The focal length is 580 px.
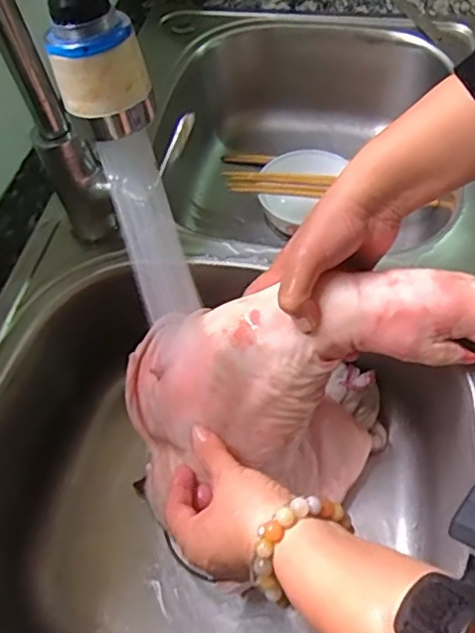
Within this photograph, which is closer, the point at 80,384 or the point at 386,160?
the point at 386,160

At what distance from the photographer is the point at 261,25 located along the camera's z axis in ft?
2.292

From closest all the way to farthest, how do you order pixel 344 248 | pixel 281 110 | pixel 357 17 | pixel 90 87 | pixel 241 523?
pixel 90 87 → pixel 241 523 → pixel 344 248 → pixel 357 17 → pixel 281 110

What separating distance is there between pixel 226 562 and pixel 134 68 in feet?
0.909

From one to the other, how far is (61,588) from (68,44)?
17.66 inches

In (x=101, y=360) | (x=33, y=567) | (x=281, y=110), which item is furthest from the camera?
(x=281, y=110)

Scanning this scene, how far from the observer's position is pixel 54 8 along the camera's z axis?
218mm

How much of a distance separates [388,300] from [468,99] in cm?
13.6

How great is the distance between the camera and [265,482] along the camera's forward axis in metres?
0.363

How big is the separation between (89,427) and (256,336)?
0.781ft

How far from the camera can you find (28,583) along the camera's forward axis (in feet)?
1.648

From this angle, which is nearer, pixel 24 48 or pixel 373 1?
pixel 24 48

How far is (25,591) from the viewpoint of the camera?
0.498 m

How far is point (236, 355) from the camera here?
40.9cm

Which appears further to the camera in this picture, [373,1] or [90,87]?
[373,1]

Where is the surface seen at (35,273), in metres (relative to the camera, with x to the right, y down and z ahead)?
(-0.173, -0.038, 0.499)

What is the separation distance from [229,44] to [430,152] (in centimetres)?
42.3

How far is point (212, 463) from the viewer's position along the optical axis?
391 mm

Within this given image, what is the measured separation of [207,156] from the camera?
768mm

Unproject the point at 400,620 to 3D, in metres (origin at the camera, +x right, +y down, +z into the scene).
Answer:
(0.071, 0.131, 0.267)

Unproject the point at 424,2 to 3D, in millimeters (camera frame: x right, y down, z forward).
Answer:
(237, -398, 701)

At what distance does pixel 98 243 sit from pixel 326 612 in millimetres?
351

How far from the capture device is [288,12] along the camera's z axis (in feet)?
2.328
